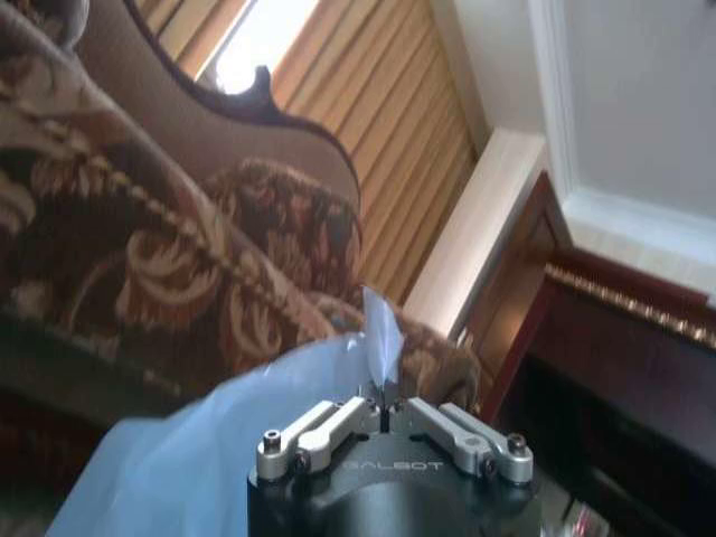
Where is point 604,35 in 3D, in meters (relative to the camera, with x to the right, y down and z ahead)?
(1.480, -1.091, 2.214)

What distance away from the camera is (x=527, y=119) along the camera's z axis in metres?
2.75

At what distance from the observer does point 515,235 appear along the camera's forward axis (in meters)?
2.56

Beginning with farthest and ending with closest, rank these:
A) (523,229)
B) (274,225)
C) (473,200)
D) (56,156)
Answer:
(473,200), (523,229), (274,225), (56,156)

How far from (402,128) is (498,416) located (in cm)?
249.5

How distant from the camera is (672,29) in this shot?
196.6 cm

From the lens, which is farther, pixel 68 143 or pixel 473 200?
pixel 473 200

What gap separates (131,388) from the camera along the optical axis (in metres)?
0.56

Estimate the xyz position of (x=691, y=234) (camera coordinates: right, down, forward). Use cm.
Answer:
(244.9, -21.4, 269.4)

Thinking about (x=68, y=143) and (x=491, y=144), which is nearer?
(x=68, y=143)

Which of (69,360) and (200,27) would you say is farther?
(200,27)

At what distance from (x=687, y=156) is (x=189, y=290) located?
3.07 meters

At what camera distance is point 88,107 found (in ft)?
1.47

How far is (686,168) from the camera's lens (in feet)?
7.99

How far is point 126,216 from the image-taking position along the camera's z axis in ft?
1.54

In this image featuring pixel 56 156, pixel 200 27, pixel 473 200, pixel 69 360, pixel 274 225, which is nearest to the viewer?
pixel 56 156

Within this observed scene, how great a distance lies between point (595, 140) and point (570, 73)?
0.49m

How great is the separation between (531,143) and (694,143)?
3.104 feet

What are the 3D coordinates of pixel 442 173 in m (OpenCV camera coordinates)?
(0.732, -0.683, 3.353)

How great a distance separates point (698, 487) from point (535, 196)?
2.27 m

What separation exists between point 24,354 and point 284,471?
551 millimetres

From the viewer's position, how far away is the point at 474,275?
103.33 inches

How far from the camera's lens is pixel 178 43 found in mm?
1714
